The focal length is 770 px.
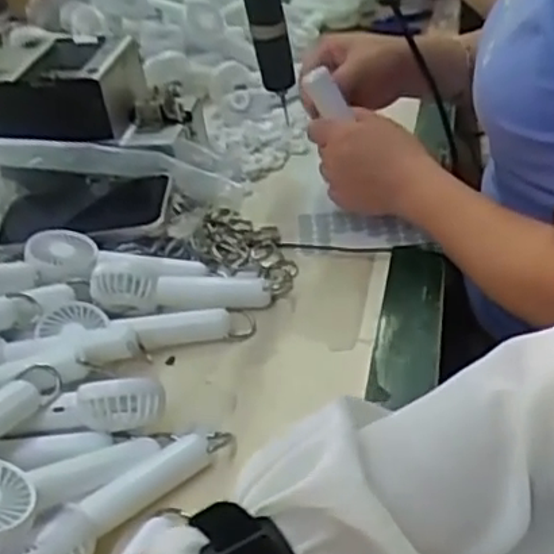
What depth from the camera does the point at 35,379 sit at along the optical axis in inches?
21.49

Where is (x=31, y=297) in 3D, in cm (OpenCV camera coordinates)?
(-19.0, 2.0, 62.6)

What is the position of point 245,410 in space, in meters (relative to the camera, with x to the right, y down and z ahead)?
(-0.023, 0.098, 0.560)

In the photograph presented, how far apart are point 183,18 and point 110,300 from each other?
0.58 m

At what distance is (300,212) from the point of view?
2.579 ft

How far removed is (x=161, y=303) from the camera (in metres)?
0.66

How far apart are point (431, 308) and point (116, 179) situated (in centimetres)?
32.5

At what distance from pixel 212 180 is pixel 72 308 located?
0.629ft

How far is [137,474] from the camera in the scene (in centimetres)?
49.0

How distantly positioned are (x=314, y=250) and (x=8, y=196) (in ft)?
1.03

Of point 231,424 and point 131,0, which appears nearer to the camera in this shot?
point 231,424

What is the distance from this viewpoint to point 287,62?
0.79 metres

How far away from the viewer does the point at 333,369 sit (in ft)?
1.93

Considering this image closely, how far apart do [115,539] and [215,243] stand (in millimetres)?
342

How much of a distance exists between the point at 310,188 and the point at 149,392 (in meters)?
0.37

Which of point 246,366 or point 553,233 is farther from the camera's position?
point 246,366

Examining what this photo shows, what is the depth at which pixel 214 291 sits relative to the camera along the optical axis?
664 mm

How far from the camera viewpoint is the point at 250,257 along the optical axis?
0.73m

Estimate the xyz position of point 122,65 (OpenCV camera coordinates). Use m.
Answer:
(-0.148, -0.200, 0.809)

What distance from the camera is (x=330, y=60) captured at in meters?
0.77

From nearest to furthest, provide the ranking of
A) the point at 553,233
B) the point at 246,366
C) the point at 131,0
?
the point at 553,233 < the point at 246,366 < the point at 131,0

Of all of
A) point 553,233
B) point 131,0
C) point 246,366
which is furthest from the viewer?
point 131,0
